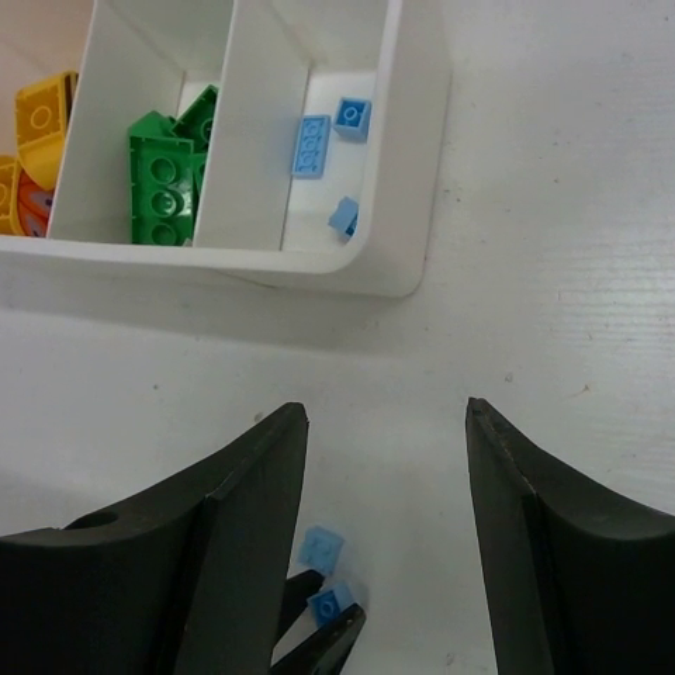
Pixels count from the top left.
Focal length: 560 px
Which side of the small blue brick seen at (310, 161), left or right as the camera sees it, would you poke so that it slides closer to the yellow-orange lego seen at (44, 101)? Right
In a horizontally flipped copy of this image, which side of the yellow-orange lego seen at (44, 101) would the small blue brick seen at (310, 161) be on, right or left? Left
